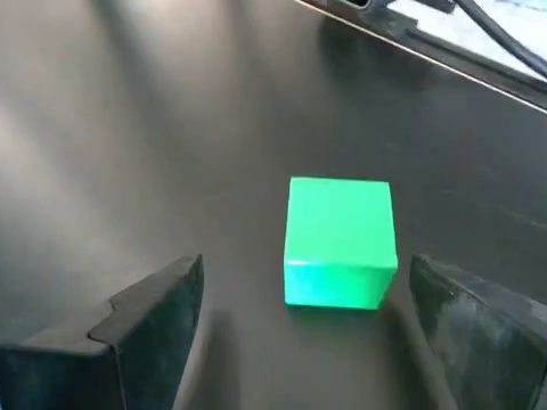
depth check: the spot at pixel (x=362, y=175) vs the green block near (x=339, y=242), which is farther -> spot at pixel (x=362, y=175)
depth check: the spot at pixel (x=519, y=319) vs the spot at pixel (x=89, y=157), which is farther -> spot at pixel (x=89, y=157)
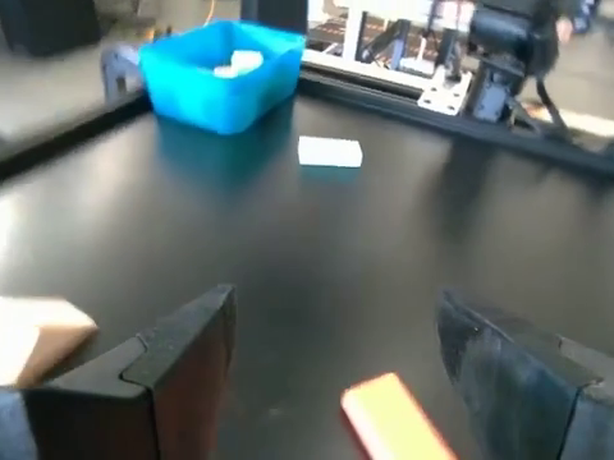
depth check: the spot at pixel (x=608, y=211) vs the spot at pixel (x=36, y=280), which is farther -> spot at pixel (x=608, y=211)
depth check: the spot at pixel (x=184, y=165) vs the spot at pixel (x=155, y=366), which is farther -> spot at pixel (x=184, y=165)
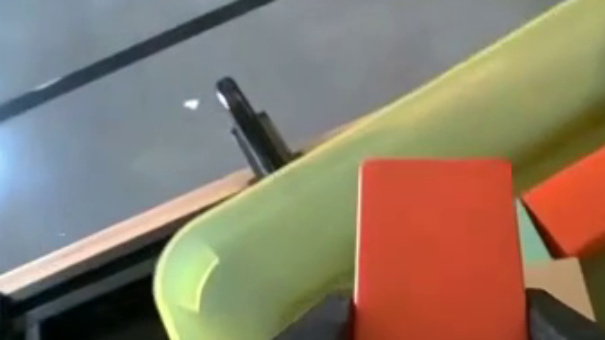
depth check: the spot at pixel (x=274, y=6) vs the red bar block near (x=440, y=313), which is farther -> spot at pixel (x=274, y=6)
depth check: the spot at pixel (x=175, y=29) vs the spot at pixel (x=375, y=83), which is farther -> spot at pixel (x=175, y=29)
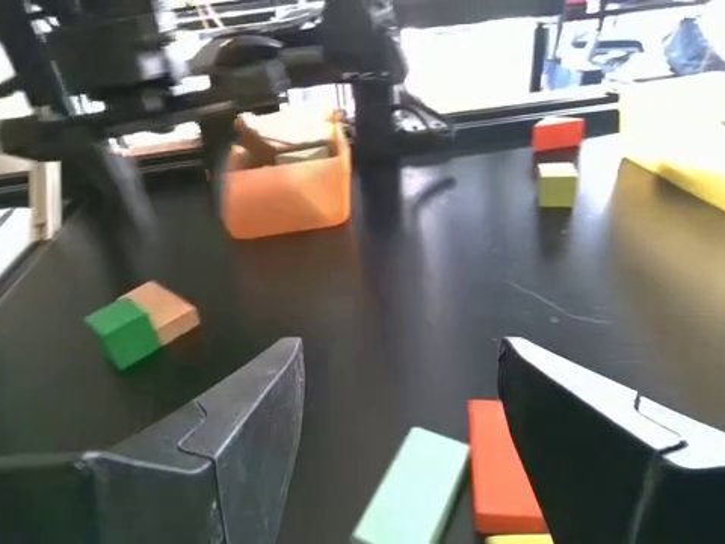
depth check: the mint bar near (x=405, y=482) vs the spot at pixel (x=156, y=386), which is farther -> spot at pixel (x=156, y=386)
depth check: the spot at pixel (x=722, y=334) vs the red bar near (x=503, y=469), which is farther -> spot at pixel (x=722, y=334)
